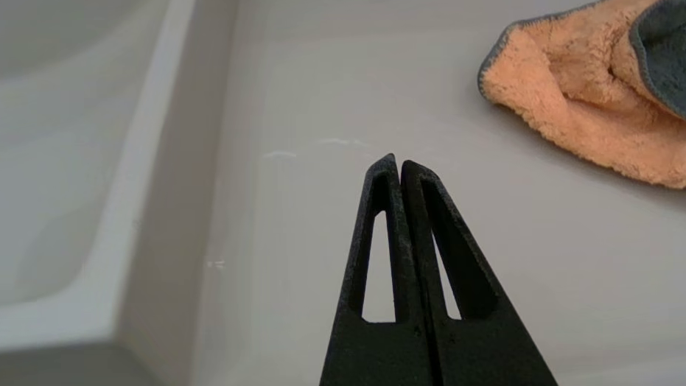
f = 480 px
measured depth of the towel @ (603,116): 25.9 cm
point (156,382) depth value: 17.7 cm
point (139,191) distance from lens: 18.0 cm
